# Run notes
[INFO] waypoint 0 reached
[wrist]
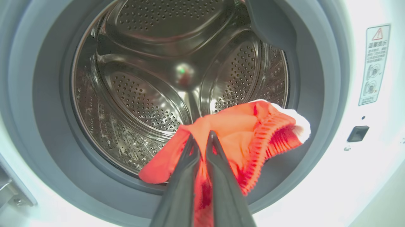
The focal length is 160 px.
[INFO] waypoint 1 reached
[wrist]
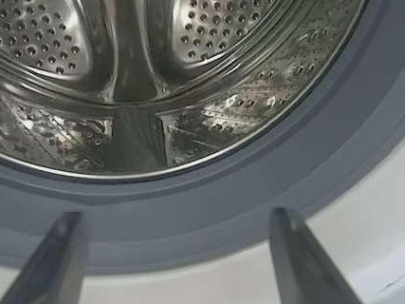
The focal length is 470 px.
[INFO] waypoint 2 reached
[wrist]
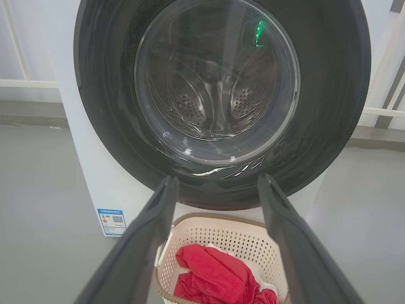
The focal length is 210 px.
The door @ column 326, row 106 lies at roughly 346 mm from the camera.
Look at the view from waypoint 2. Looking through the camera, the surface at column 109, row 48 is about 337 mm away.
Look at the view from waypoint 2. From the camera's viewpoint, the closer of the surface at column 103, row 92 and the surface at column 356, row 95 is the surface at column 356, row 95.
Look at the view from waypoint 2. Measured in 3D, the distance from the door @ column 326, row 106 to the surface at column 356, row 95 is 50 mm.
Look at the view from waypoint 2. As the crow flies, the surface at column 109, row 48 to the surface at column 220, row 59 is 194 mm.
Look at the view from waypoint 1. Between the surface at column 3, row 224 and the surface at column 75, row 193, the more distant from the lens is the surface at column 75, row 193.
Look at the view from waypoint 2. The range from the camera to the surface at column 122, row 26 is 322 mm.
